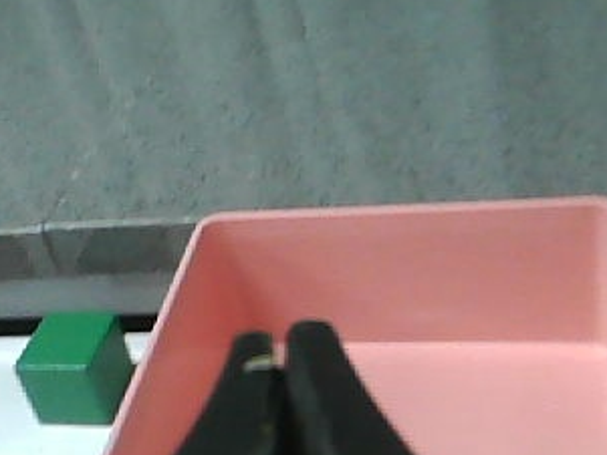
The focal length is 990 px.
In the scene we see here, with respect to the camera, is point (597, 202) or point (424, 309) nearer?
point (597, 202)

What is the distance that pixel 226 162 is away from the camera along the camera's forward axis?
0.662m

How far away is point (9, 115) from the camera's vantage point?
0.764 m

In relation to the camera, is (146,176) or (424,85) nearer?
(146,176)

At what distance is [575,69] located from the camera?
69.8cm

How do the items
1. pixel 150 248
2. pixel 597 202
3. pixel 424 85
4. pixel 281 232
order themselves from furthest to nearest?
pixel 424 85, pixel 150 248, pixel 281 232, pixel 597 202

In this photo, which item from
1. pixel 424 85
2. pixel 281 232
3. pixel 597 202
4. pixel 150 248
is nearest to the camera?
pixel 597 202

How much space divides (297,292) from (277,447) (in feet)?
1.711

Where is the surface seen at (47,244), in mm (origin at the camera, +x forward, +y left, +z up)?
(635, 164, -11)

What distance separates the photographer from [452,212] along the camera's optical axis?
0.559 m

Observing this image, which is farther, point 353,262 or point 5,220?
point 5,220

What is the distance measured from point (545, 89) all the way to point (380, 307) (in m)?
0.200

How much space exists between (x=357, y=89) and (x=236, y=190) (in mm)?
145

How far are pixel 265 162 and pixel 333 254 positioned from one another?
0.099 metres

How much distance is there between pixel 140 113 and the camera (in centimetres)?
73.8

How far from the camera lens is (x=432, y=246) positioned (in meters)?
0.574

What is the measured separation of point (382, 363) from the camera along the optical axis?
61.1 cm

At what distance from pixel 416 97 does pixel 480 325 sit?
0.178 m

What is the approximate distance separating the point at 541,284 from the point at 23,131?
39.5cm

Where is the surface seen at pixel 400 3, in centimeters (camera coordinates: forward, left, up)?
(84.5, -8.4, 19.4)

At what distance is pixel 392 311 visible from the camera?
0.607 m

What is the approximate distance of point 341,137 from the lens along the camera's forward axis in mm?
668

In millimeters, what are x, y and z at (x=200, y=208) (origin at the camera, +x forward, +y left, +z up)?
(619, 64, 12)
